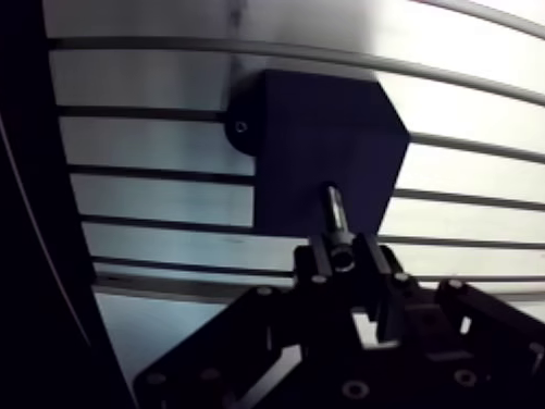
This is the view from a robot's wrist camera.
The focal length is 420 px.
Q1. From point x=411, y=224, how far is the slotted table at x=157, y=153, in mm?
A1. Somewhere around 210 millimetres.

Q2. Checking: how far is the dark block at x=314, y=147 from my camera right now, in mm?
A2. 205 millimetres.

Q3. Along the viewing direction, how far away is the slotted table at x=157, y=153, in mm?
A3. The camera is 286 millimetres from the slotted table at x=157, y=153.

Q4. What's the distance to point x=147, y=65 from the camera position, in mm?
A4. Point x=147, y=65 sits about 242 millimetres away.

